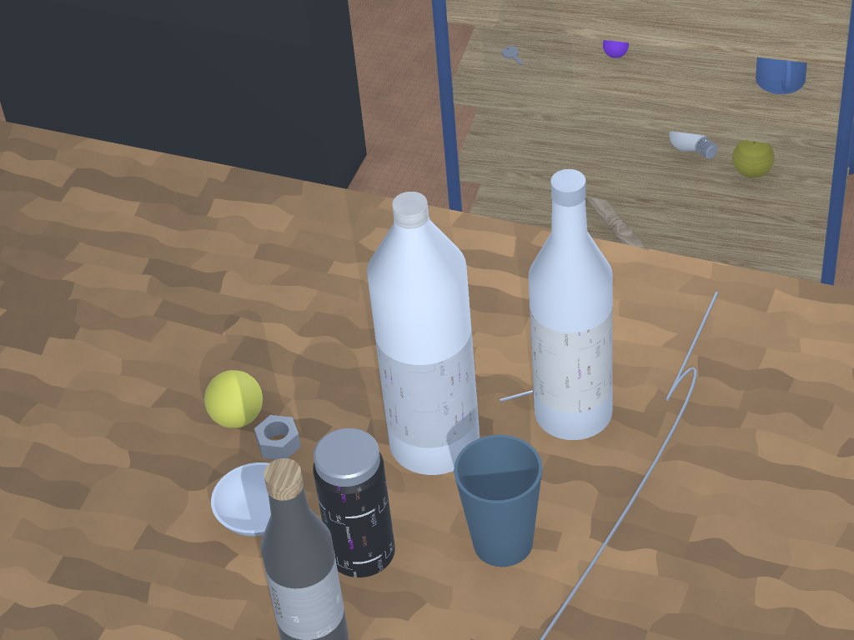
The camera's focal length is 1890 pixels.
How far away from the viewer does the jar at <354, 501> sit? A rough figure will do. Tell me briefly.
164 cm from the camera.

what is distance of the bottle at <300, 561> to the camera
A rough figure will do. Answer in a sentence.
I'd estimate 156 cm.

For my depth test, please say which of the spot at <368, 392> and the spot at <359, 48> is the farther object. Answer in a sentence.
The spot at <359, 48> is more distant.

